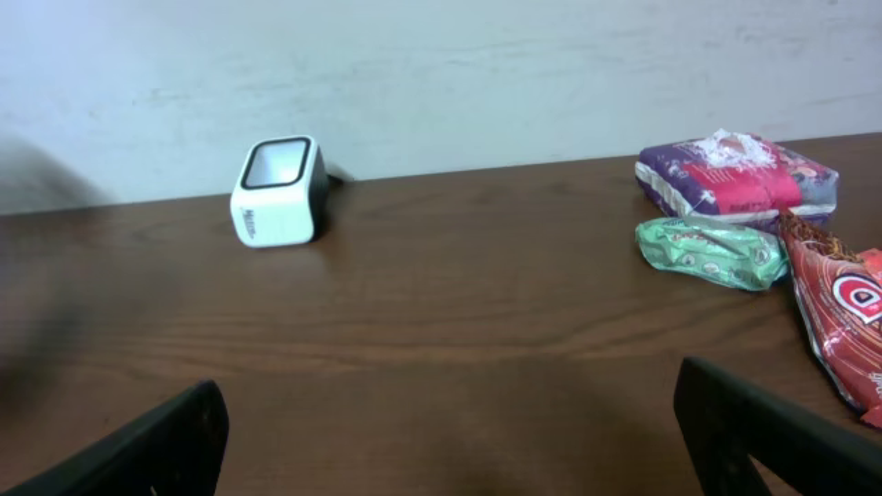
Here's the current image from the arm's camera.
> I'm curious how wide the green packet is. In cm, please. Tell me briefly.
Something like 4.6 centimeters.
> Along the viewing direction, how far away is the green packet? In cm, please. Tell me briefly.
Around 35.4 centimeters.
